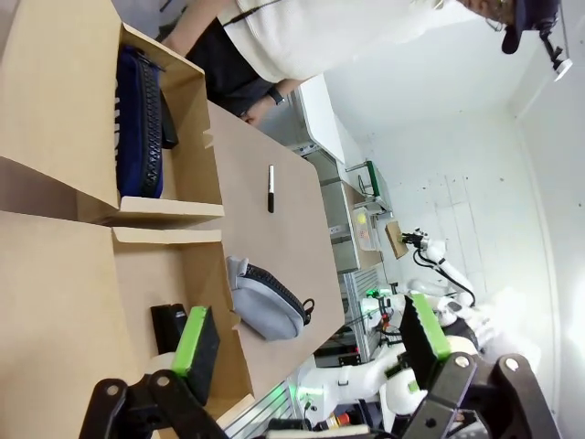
Q: Which is farther from the spot the photo was taken from, the spot at pixel (427, 65) or the spot at pixel (412, 151)?
A: spot at pixel (412, 151)
Q: How far into the scene is the spot at pixel (185, 82), counting from the camera (millimetres)? Just the number.
A: 484
Q: What's the depth to the spot at pixel (278, 348) (millimetres)? Just the number.
A: 680
Q: Work out how far the spot at pixel (174, 227) is from the camera's viewpoint. [millimetres] Just the number.
A: 441
Q: The spot at pixel (412, 151) is how far from the spot at pixel (185, 82) (millimetres)? Just the number.
A: 3303
Q: what depth is the spot at pixel (475, 210) at
[millimetres] Just the number.
A: 3111
Q: If I'm looking through this camera, how far away is the spot at pixel (154, 410) (millimetres)? Just the number.
A: 85
